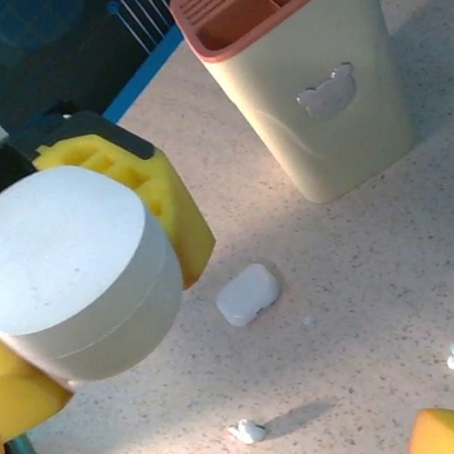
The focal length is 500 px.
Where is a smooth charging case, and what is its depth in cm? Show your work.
Position in the image: (64, 273)
Opposite edges: (5, 341), (143, 203)
Span in pixels = √((143 - 5)² + (341 - 203)²) = 195 px
Physical span ≈ 3.7 cm
Depth = focal length × physical span / span in pixels = 500 × 3.7 / 195 = 9.5 cm
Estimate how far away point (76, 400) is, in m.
0.54
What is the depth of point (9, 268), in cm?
10.1
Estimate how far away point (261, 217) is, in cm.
52.0
